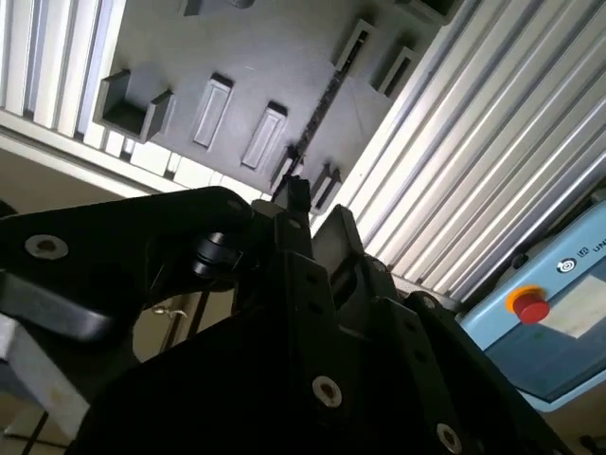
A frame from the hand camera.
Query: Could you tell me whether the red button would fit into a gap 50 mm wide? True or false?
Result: True.
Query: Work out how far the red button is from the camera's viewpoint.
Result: Around 347 mm.
